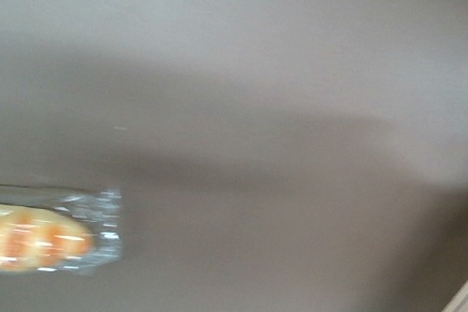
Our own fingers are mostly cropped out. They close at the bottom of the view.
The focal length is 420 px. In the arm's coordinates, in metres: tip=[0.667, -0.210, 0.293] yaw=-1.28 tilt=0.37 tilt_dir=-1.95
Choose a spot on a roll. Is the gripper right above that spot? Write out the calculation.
Roll: at (14, 237)
Going straight down, the gripper lands at: (163, 116)
Gap right in the image ≈ -0.151 m
Gap up in the image ≈ -0.098 m
Image right, in the arm's axes = (cos(yaw), sin(yaw)) = (cos(-1.28), sin(-1.28)) = (0.287, -0.958)
Image up, in the arm's axes = (-sin(yaw), cos(yaw)) = (0.958, 0.287)
Move = gap right × image right + gap up × image up = -0.151 × (0.287, -0.958) + (-0.098) × (0.958, 0.287) = (-0.137, 0.117) m
Goal = tip + move = (0.667, -0.210) + (-0.137, 0.117) = (0.530, -0.093) m
Length of the move = √((-0.137)² + 0.117²) = 0.180 m
Lined up (within 0.02 m)? 0.180 ≥ 0.02, so no
